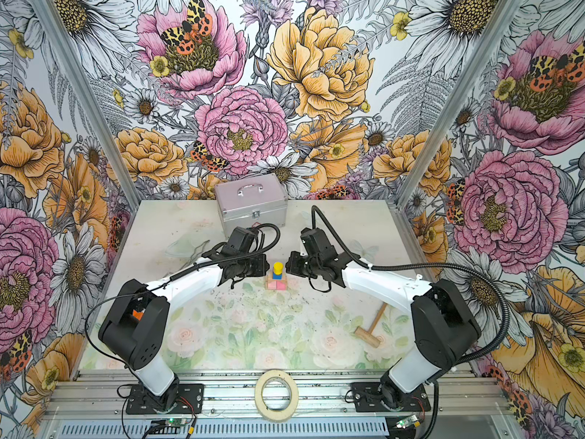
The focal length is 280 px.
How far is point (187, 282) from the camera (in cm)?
55.9
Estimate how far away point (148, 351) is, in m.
0.470
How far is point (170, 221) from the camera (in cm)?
115.6
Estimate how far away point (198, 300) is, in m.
0.937
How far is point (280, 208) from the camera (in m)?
1.050
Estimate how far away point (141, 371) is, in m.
0.524
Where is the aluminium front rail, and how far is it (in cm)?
(235, 409), 74.4 cm
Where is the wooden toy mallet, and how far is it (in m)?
(366, 336), 0.840 m
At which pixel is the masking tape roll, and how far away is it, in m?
(261, 405), 0.716 m
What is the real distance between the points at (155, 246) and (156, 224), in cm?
11.6
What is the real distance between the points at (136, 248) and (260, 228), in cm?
54.6
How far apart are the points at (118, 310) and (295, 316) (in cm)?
58.0
